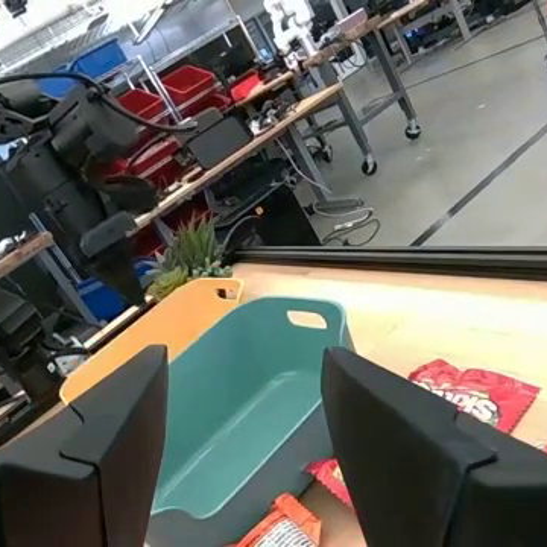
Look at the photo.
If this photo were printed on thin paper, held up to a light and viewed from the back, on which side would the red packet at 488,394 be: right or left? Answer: left
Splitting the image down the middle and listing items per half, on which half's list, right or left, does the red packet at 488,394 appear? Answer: right
